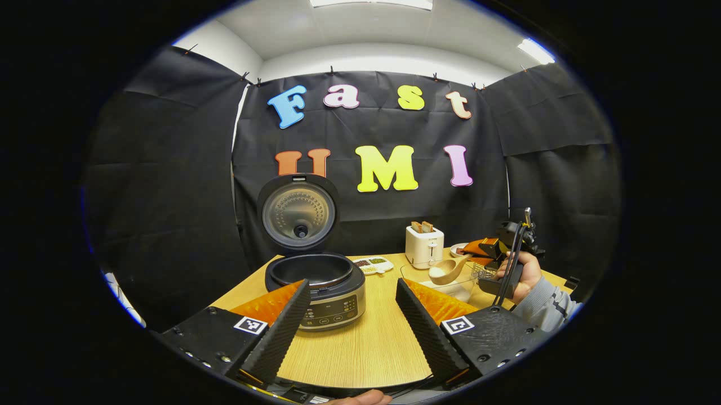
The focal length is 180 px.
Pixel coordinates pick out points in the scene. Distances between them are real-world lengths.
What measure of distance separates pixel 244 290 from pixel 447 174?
3.610ft

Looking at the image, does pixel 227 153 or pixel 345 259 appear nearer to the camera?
pixel 345 259

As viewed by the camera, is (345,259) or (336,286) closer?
(336,286)

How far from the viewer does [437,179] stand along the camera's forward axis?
913 mm

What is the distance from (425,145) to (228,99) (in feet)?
4.08

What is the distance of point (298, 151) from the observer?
890 mm

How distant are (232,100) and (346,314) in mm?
1307

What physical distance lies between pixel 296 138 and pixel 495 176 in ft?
3.93

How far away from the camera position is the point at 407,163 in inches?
36.49

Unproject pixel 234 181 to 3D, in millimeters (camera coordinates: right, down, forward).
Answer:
(-719, -156, 839)

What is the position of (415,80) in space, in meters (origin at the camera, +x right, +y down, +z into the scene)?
(0.378, -0.987, 0.909)

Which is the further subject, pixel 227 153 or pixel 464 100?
pixel 464 100

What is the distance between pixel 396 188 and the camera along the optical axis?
92.6 centimetres

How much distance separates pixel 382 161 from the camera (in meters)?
0.93

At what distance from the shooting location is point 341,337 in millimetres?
270

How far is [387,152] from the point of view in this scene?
0.93 metres

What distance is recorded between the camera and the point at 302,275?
40.5cm

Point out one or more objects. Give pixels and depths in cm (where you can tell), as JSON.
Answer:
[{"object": "white toaster", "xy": [424, 244], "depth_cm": 57.8}, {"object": "rice cooker", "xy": [332, 292], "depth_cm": 27.6}, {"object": "table", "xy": [366, 349]}, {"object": "wooden spoon", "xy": [448, 271]}, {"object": "small divided dish", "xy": [374, 264], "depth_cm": 66.4}]
